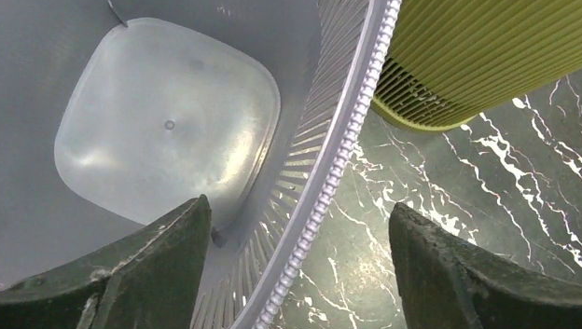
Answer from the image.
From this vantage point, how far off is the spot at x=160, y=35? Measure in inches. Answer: 16.2 in
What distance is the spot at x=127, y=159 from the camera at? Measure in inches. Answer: 16.0 in
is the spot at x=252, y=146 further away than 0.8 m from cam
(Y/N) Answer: N
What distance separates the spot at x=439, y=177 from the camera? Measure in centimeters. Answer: 42.9 cm
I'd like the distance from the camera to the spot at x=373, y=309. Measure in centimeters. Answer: 41.9 cm
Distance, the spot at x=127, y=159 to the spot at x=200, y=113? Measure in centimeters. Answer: 8.5 cm
